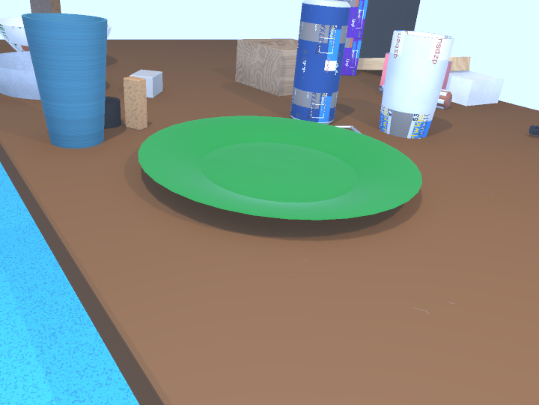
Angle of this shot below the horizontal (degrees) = 26 deg
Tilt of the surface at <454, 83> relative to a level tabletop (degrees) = 90 deg
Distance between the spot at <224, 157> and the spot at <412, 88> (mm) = 229 mm
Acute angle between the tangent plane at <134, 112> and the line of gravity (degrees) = 0 deg
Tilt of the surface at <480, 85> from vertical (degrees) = 0 deg
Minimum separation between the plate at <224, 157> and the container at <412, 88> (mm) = 75 mm
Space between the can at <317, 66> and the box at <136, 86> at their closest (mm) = 171 mm
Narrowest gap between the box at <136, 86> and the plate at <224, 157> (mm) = 46 mm
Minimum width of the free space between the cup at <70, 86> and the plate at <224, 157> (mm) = 50 mm
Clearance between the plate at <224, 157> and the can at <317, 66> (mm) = 39 mm
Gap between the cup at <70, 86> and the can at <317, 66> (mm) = 209 mm
